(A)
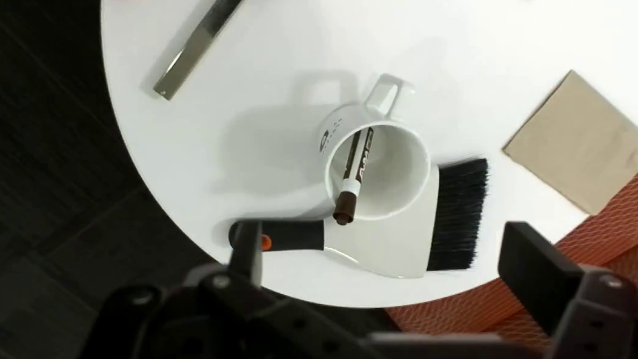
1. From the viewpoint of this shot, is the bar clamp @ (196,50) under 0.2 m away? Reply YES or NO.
NO
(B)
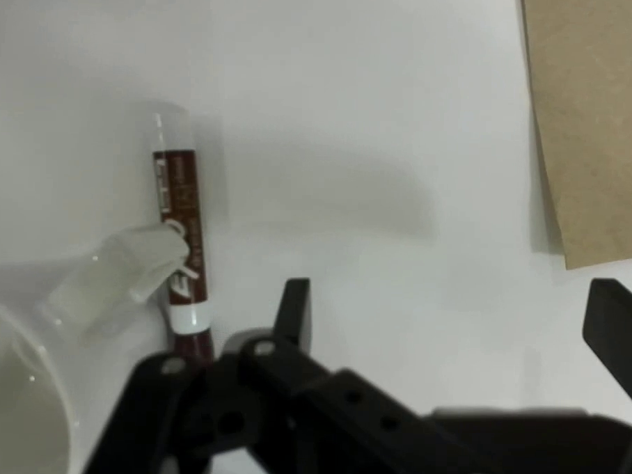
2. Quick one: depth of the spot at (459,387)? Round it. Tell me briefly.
Looks like 0.22 m.
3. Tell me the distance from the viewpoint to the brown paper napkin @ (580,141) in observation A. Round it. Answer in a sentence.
The brown paper napkin @ (580,141) in observation A sits about 0.49 m away.
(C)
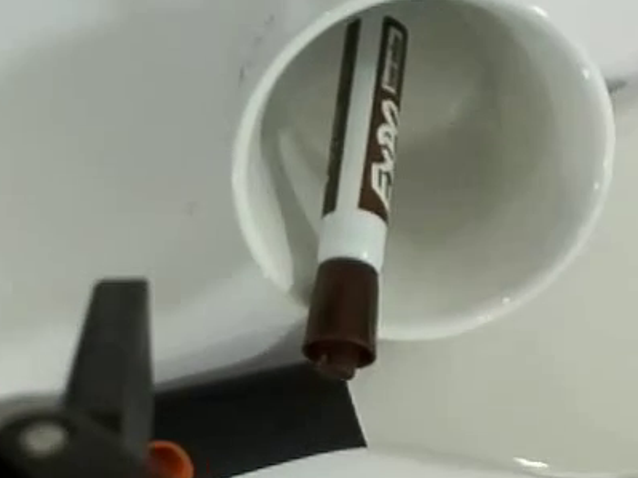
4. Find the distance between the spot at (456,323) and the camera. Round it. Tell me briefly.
0.31 m or so.
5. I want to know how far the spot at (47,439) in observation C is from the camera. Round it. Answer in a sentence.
It's roughly 0.11 m from the lens.
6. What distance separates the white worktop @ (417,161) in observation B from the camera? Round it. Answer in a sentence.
Its depth is about 0.21 m.
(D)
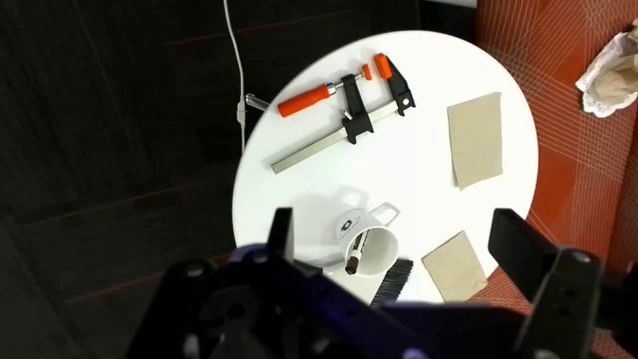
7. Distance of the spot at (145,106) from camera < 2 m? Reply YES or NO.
YES
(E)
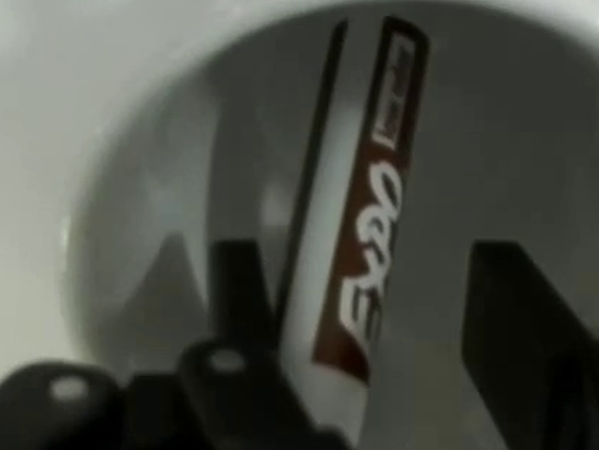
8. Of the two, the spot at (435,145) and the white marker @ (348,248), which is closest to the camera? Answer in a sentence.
Pretty sure it's the white marker @ (348,248).
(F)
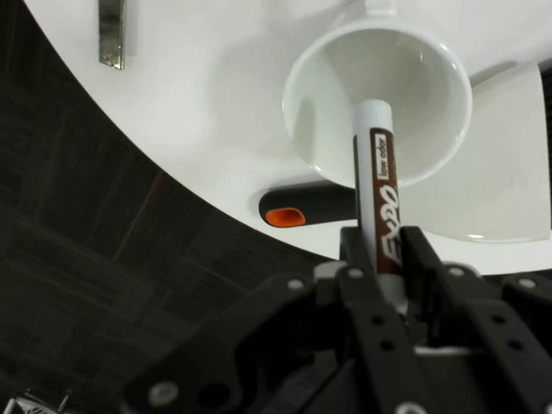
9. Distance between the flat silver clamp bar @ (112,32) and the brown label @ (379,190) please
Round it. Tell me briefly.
roughly 0.23 m
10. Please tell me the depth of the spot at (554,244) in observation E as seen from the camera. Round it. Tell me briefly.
0.20 m from the camera.
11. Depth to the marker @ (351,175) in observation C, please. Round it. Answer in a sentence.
I'd estimate 0.30 m.
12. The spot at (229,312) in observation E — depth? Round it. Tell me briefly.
Looks like 0.14 m.
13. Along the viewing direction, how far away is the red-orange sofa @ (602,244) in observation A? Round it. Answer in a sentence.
It's 0.87 m away.
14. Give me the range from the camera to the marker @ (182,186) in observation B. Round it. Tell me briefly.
Roughly 0.22 m.
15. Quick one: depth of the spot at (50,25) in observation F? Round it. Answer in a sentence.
It's roughly 0.32 m from the lens.
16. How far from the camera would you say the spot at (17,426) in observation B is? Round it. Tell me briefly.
About 0.22 m.
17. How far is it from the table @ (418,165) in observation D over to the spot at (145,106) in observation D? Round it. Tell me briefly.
Roughly 0.94 m in a straight line.
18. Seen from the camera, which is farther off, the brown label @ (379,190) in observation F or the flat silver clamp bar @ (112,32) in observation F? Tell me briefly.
The flat silver clamp bar.
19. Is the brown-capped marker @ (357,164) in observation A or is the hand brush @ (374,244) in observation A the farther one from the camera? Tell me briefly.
The hand brush, I'd say.
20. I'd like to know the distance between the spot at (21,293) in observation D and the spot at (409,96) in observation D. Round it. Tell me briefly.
Looks like 1.51 m.
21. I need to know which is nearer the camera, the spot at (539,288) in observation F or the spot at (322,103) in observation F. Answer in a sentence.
The closer one is the spot at (539,288) in observation F.
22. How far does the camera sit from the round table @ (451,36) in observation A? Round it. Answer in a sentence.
The camera is 0.44 m from the round table @ (451,36) in observation A.
